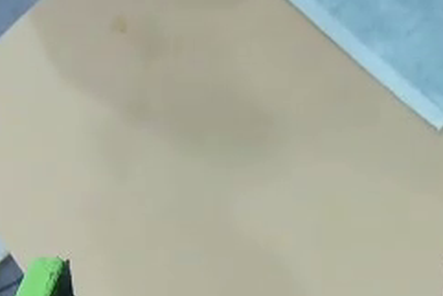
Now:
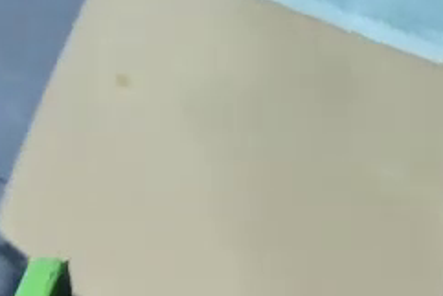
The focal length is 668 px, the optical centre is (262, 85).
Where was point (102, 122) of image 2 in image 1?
[81, 56]
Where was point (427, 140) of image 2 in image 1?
[398, 193]
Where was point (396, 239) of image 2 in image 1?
[334, 275]
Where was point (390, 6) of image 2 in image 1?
[408, 58]
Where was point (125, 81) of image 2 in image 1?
[122, 27]
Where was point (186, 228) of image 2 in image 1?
[128, 191]
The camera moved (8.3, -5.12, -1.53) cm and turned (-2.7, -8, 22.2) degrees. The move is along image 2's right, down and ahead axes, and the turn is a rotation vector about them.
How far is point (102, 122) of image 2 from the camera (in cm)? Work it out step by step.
In image 1: (81, 56)
Lens distortion: small
Without the rotation = (81, 56) rotated by (2.7, 8, -22.2) degrees = (172, 78)
Disparity in x = 172 - 102 = 70 px
Pixels from centre = 172 - 262 = -90 px
Depth = (focal length · move right - pixels from centre · move ahead) / disparity = (668 · 8.3 - (-90) · (-1.53)) / 70 = (5544.4 - 137.7) / 70 = 5406.7 / 70 = 77.2 cm
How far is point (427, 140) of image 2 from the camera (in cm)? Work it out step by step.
In image 1: (398, 193)
Lens distortion: small
Without the rotation = (398, 193) rotated by (2.7, 8, -22.2) degrees = (522, 86)
Disparity in x = 522 - 427 = 95 px
Pixels from centre = 522 - 262 = 260 px
Depth = (focal length · move right - pixels from centre · move ahead) / disparity = (668 · 8.3 - 260 · (-1.53)) / 95 = (5544.4 - (-397.8)) / 95 = 5942.2 / 95 = 62.5 cm
